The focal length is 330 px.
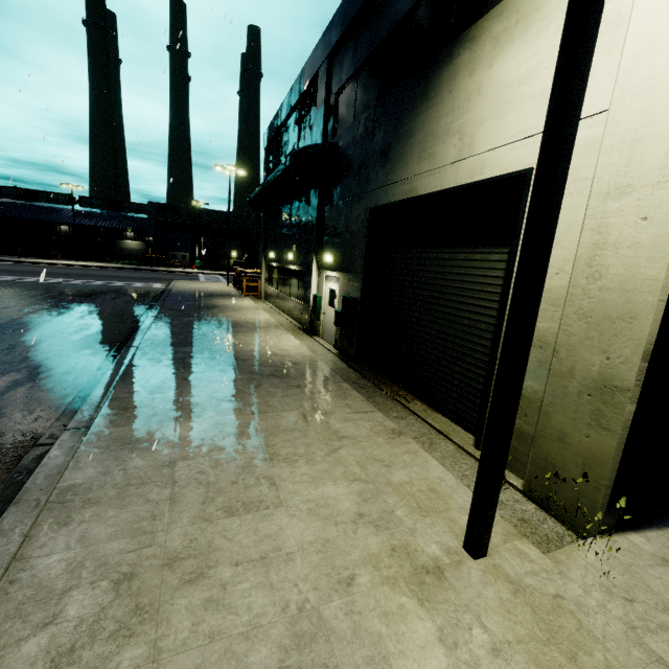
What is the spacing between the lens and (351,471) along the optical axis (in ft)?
15.6

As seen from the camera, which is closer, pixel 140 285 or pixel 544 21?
pixel 544 21

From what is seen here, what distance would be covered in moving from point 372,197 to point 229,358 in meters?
6.03

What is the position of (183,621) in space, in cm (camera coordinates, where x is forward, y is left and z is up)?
(266, 120, -228)

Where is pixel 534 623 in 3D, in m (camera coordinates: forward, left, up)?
(2.88, -1.72, -2.49)

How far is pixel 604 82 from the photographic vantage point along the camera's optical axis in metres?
4.02

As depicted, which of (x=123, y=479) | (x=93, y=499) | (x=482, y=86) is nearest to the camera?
(x=93, y=499)

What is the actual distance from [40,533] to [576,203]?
7.16 m

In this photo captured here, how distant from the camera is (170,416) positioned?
19.3 ft

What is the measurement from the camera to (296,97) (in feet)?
50.0

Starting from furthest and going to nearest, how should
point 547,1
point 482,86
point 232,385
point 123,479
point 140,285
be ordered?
1. point 140,285
2. point 232,385
3. point 482,86
4. point 547,1
5. point 123,479

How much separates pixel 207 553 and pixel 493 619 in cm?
267

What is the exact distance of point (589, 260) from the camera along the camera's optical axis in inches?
157

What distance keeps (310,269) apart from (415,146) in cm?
684

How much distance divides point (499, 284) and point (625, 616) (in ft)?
14.4

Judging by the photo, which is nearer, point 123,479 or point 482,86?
point 123,479

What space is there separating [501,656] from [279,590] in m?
1.84

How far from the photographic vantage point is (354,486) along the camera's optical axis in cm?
445

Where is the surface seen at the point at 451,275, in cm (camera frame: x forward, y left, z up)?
(686, -239, 121)

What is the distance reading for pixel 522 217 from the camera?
5.00 m

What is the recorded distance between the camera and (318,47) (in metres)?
12.5

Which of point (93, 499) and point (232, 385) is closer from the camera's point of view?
point (93, 499)

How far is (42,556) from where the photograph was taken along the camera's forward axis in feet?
10.2
